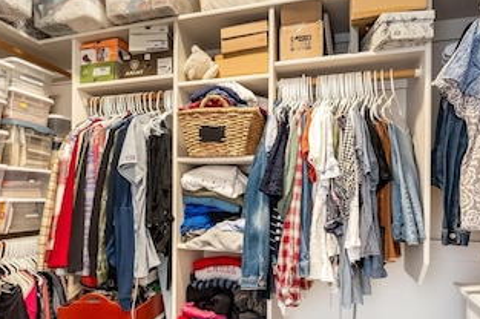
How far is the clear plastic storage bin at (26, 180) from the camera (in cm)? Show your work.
Endpoints: (2, 182), (48, 185)
Real size ≈ 25.0 cm
Size in pixels = √((48 − 2)² + (185 − 182)²) = 46 px
Focal length ≈ 380 px
Distance = focal length × real size / size in pixels = 380 × 25.0 / 46 = 206.5 cm
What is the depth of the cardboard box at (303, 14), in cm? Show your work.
Endpoints: (279, 15), (322, 10)
Real size ≈ 18.4 cm
Size in pixels = √((322 − 279)² + (15 − 10)²) = 43 px
Distance = focal length × real size / size in pixels = 380 × 18.4 / 43 = 162.6 cm
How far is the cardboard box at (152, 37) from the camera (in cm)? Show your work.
Endpoints: (127, 40), (171, 38)
Real size ≈ 21.6 cm
Size in pixels = √((171 − 127)² + (40 − 38)²) = 44 px
Distance = focal length × real size / size in pixels = 380 × 21.6 / 44 = 186.5 cm
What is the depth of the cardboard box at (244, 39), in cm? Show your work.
Endpoints: (220, 41), (268, 33)
Real size ≈ 21.6 cm
Size in pixels = √((268 − 220)² + (41 − 33)²) = 49 px
Distance = focal length × real size / size in pixels = 380 × 21.6 / 49 = 167.5 cm
